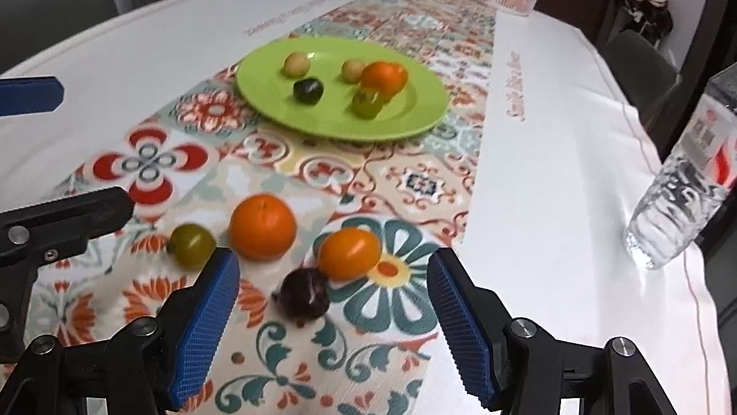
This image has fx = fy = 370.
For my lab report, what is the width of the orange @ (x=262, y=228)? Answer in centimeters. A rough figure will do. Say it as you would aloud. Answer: four centimetres
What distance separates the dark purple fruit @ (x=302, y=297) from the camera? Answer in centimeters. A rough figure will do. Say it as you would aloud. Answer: eighteen centimetres
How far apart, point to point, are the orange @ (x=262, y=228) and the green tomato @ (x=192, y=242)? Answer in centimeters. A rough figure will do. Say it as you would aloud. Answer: four centimetres
